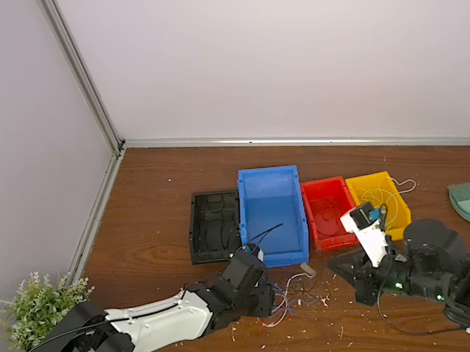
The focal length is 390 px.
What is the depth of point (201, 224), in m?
1.050
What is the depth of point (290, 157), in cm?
120.8
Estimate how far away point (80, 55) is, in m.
1.037
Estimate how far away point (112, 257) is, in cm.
100.5
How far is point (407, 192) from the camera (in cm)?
99.7
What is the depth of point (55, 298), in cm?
75.3
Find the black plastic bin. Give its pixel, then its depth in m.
(215, 217), 1.067 m
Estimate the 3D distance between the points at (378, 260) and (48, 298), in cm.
61.5
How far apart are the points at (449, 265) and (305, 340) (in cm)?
46.0
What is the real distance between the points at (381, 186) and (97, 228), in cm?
77.8
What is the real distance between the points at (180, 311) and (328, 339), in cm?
40.3
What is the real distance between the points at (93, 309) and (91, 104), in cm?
80.3
